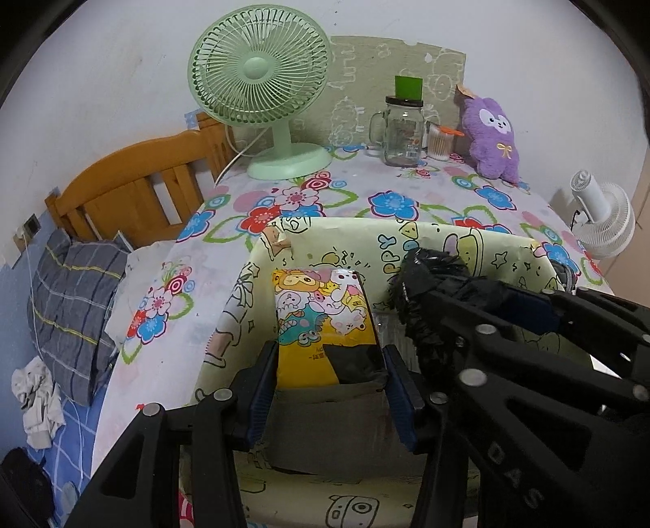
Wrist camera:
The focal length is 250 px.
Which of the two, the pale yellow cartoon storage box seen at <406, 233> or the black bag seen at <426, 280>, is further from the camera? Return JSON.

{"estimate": "pale yellow cartoon storage box"}

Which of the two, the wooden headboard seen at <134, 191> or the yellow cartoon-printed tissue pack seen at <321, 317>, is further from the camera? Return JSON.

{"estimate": "wooden headboard"}

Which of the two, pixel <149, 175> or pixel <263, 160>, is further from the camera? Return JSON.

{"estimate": "pixel <149, 175>"}

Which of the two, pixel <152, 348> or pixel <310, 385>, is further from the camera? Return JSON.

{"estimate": "pixel <152, 348>"}

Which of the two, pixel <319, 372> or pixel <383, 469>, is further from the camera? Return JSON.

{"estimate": "pixel <383, 469>"}

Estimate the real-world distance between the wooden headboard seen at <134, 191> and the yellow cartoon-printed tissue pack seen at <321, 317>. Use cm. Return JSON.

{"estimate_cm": 79.8}

